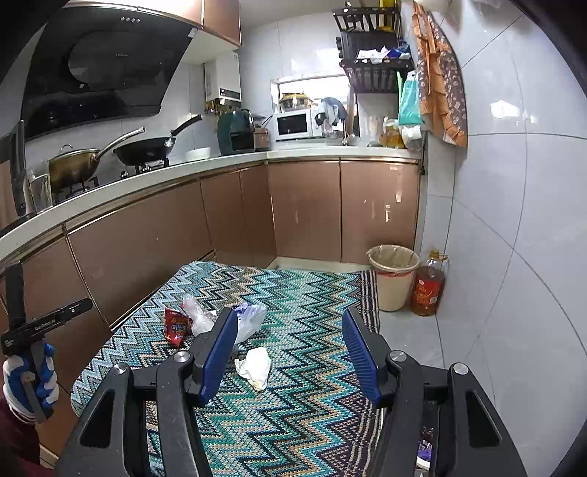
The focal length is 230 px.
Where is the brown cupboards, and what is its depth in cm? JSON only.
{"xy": [304, 209], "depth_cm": 136.0}
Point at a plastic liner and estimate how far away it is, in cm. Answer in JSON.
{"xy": [394, 257], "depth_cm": 113.9}
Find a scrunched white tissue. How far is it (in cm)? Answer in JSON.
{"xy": [255, 367], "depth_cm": 33.5}
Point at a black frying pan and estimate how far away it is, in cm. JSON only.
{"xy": [146, 152], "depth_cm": 79.6}
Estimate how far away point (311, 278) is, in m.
0.58
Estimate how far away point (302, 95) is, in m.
1.54
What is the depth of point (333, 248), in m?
1.41
